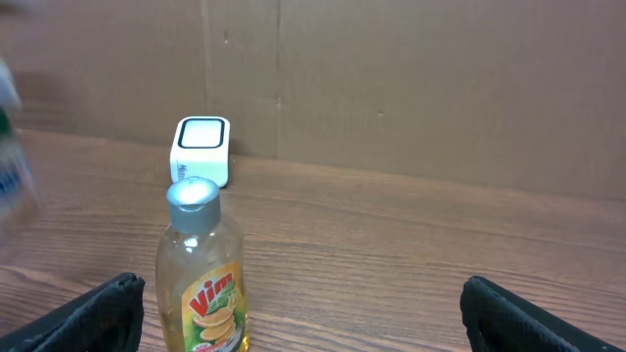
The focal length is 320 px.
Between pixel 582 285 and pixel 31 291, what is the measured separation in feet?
1.98

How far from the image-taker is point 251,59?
58.4 cm

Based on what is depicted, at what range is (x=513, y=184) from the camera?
0.59 metres

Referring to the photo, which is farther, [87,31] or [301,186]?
[87,31]

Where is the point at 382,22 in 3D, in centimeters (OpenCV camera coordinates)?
(12.0, -25.1, 52.1)

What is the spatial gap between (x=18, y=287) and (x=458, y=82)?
64.7cm

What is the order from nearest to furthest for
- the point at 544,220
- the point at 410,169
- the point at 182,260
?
1. the point at 182,260
2. the point at 544,220
3. the point at 410,169

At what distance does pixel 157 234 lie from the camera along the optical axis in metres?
0.41

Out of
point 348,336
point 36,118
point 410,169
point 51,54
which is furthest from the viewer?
point 36,118

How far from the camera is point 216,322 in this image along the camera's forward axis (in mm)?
220

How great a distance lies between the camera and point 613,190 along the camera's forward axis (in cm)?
55.8

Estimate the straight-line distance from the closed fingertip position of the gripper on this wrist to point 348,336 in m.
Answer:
0.23

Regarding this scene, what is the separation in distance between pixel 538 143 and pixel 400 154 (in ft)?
0.77

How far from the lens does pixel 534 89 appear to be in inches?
20.39

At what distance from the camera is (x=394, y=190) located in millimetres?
562

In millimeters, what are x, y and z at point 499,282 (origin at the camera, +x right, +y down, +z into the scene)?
(221, 125, 367)

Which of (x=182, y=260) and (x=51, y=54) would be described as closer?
(x=182, y=260)

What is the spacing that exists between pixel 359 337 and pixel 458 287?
13.9 cm

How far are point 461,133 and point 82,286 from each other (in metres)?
0.59

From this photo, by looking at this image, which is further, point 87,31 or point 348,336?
point 87,31

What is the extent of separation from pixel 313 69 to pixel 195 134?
0.778ft

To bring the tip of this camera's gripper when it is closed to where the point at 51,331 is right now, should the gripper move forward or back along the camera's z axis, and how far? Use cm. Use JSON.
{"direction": "back", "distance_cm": 3.2}

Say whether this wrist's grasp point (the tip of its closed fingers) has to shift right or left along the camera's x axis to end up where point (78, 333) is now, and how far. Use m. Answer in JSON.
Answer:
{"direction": "left", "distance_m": 0.051}

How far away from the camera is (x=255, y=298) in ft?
1.06

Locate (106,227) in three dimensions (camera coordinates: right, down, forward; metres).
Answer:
(-0.270, 0.070, 0.416)

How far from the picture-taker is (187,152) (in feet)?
1.66

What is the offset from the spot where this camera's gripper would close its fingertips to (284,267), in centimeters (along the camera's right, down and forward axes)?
(-3.0, 7.3, 27.4)
